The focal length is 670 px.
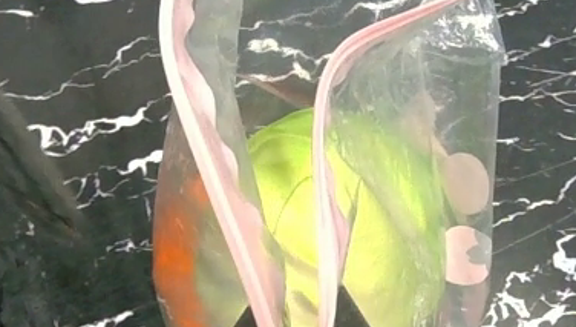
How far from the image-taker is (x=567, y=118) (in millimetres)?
468

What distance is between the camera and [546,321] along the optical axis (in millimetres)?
407

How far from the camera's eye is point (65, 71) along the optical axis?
0.469 metres

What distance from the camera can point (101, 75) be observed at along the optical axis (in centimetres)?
46.9

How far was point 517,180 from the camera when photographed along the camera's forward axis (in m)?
0.447

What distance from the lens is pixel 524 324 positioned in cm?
40.6

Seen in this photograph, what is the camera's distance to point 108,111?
458 mm

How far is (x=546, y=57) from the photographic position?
1.604ft
